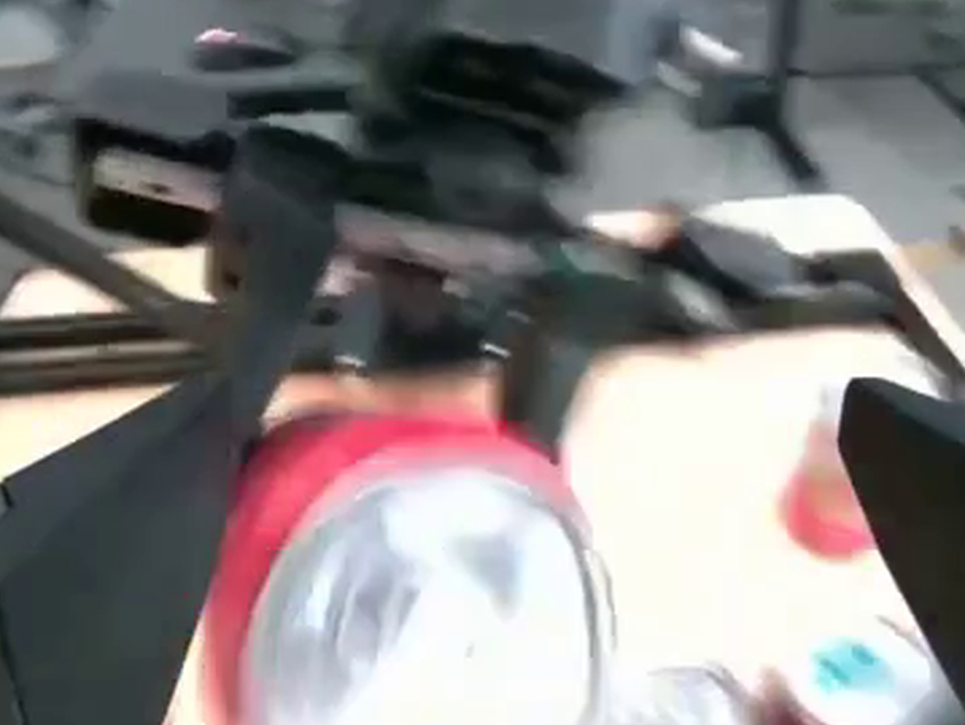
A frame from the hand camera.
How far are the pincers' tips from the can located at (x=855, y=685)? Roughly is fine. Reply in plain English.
The straight-line distance between the gripper tips and the can located at (x=855, y=685) is 22cm.
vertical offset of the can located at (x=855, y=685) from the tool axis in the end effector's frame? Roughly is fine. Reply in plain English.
The TCP, moving up or down in the gripper frame to center on the can located at (x=855, y=685), needs to go 16cm down.
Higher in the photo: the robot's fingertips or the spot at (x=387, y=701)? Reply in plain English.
In the photo, the robot's fingertips appear higher than the spot at (x=387, y=701).
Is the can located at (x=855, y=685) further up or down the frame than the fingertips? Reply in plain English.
The can located at (x=855, y=685) is further down in the frame.
